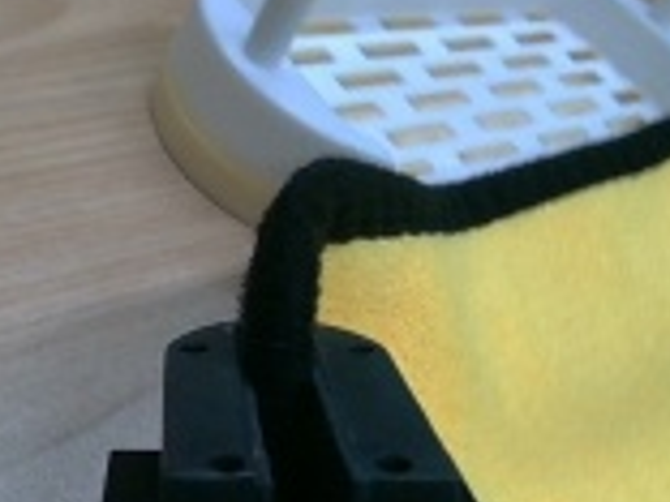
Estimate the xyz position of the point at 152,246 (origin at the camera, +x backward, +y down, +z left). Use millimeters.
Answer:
(-165, -1, 33)

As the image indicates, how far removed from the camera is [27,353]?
5.33 inches

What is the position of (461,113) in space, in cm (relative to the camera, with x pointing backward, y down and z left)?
(-22.6, -3.1, -2.8)

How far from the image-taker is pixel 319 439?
0.284 ft

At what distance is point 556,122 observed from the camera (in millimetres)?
246

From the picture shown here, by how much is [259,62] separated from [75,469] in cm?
8.2

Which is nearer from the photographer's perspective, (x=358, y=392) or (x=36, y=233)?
(x=358, y=392)

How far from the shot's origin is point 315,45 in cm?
21.6

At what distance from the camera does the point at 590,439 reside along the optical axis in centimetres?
18.1

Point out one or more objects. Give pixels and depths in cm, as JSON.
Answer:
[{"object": "black piping", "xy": [281, 298], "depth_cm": 9.9}]

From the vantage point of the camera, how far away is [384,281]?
0.17m

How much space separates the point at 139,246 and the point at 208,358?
70mm

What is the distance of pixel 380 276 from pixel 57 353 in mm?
62

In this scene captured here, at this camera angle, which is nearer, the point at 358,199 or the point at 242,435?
the point at 242,435

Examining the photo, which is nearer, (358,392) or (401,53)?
(358,392)

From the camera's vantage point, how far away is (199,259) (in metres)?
0.17

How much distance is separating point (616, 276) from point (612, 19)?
3.93 inches

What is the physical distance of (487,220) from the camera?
20.4 cm
